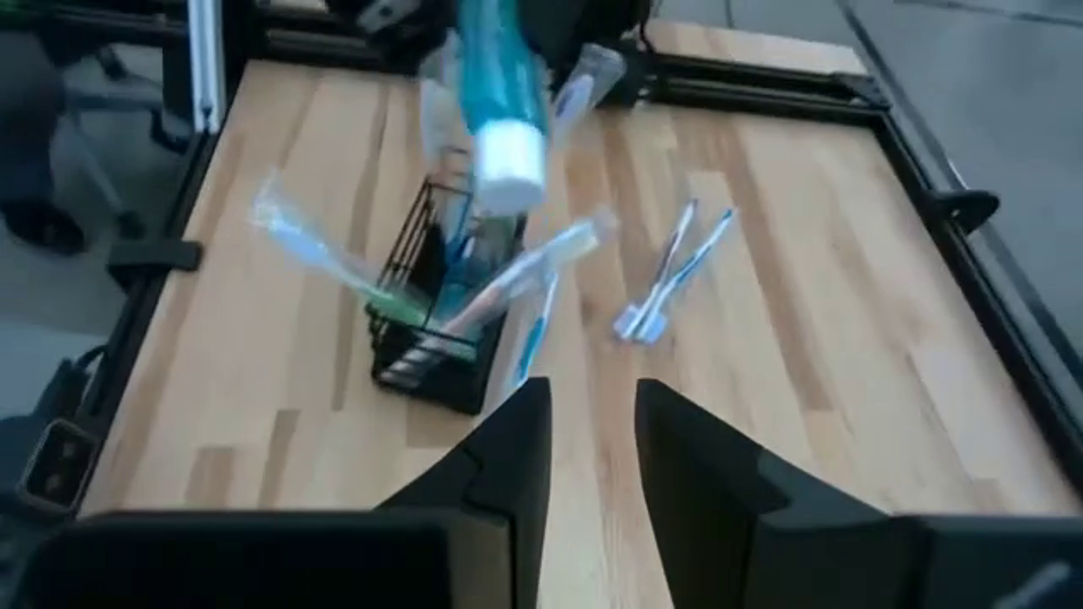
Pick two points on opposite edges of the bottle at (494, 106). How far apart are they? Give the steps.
Actual span ≈ 2.4 cm
Edge pixels: (463, 111), (540, 100)
Span in the image = sqrt((540 - 463)^2 + (111 - 100)^2) = 78 px
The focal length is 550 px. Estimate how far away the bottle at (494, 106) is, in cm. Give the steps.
Depth = focal length * actual span / span in the image = 550 * 2.4 / 78 = 16.9 cm
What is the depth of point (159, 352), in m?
0.381
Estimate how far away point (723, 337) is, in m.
0.469
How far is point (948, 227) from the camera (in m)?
0.579
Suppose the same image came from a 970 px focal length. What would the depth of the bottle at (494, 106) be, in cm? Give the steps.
Depth = focal length * actual span / span in the image = 970 * 2.4 / 78 = 29.8 cm
